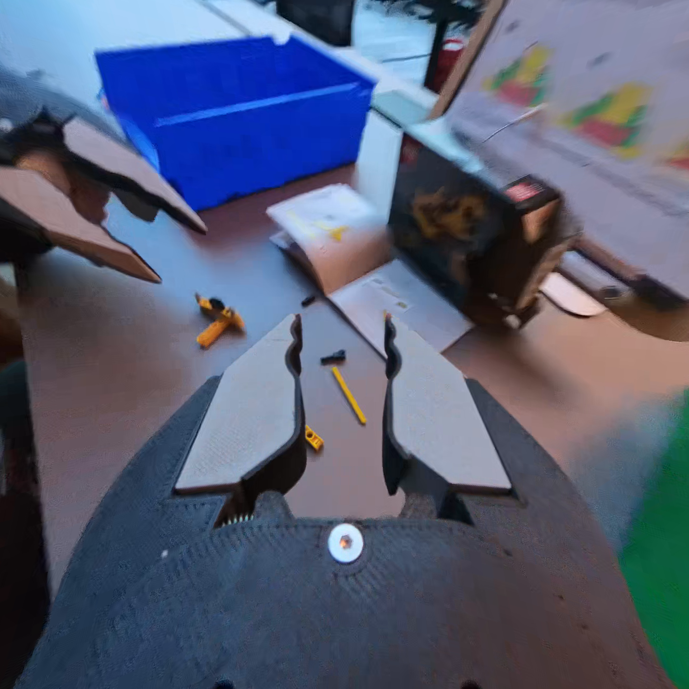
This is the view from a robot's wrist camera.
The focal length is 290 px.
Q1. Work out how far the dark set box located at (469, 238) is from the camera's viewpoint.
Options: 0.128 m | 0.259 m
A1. 0.259 m

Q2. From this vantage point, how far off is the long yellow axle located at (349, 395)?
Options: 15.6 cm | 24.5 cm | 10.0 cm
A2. 24.5 cm

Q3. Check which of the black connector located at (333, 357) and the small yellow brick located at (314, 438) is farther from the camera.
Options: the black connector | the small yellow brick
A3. the black connector

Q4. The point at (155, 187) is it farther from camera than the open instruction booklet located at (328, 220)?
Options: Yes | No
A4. No

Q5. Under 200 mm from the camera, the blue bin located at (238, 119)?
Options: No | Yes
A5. No

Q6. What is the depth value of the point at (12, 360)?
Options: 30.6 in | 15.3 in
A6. 30.6 in

